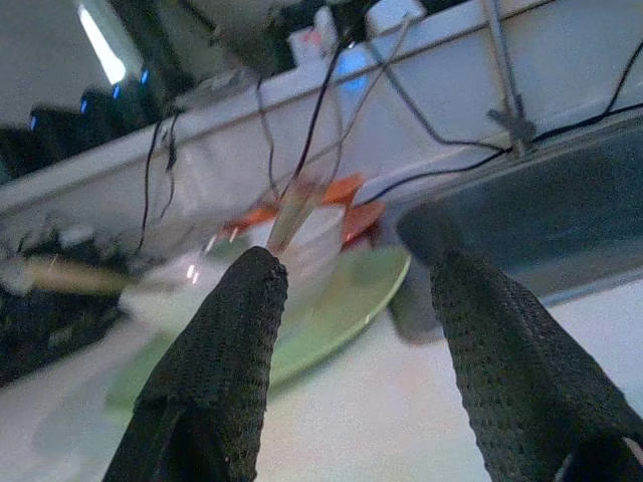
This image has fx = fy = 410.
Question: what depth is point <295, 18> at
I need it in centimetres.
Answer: 64.1 centimetres

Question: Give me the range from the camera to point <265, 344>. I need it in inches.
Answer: 3.1 inches

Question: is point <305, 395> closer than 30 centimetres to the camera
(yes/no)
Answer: Yes

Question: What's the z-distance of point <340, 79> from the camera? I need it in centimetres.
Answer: 60.9 centimetres

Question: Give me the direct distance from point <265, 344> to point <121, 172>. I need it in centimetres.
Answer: 69.1 centimetres

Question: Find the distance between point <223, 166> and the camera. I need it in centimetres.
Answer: 65.8 centimetres

